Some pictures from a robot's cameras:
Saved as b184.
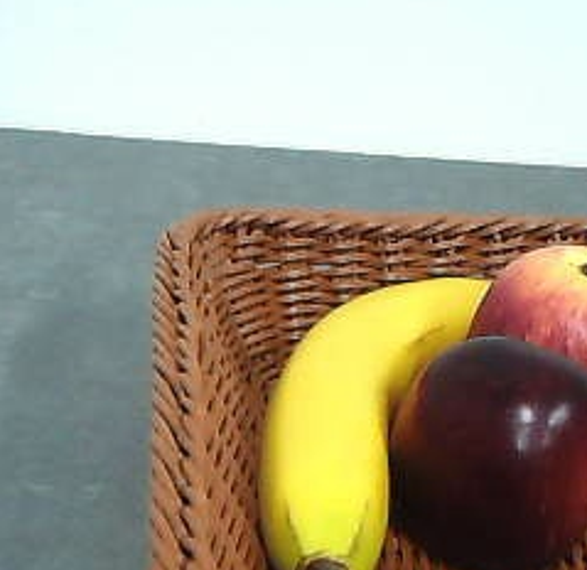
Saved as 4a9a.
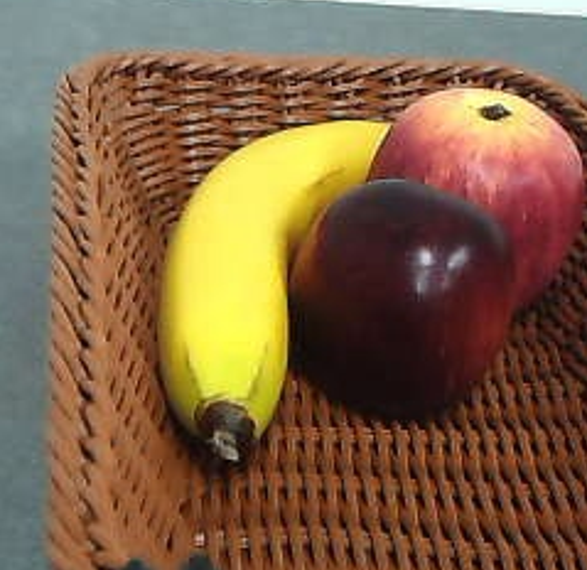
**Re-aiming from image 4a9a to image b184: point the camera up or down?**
up

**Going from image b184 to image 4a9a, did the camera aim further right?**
yes

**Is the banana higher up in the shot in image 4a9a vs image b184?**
yes

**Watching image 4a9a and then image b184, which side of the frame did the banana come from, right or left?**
left

